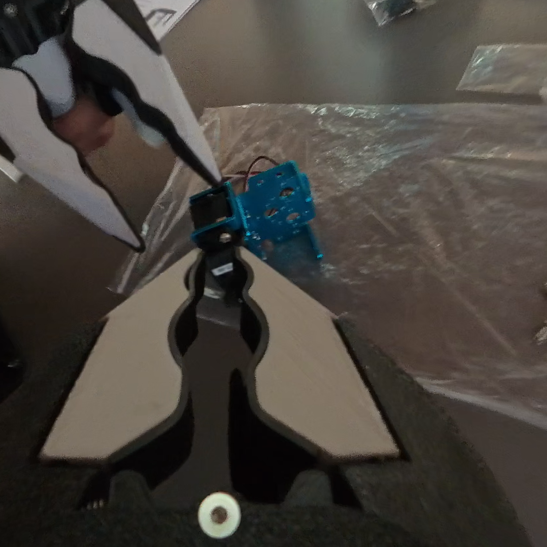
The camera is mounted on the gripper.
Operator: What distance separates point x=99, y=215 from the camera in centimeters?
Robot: Approximately 15.0 centimeters
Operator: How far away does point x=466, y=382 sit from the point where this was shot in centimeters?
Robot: Approximately 17.0 centimeters
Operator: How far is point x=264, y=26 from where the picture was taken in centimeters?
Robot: Approximately 33.5 centimeters
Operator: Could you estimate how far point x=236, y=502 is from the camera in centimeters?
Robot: Approximately 5.5 centimeters
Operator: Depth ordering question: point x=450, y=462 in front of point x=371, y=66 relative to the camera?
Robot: Yep
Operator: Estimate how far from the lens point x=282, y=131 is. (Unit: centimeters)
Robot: Approximately 26.8 centimeters
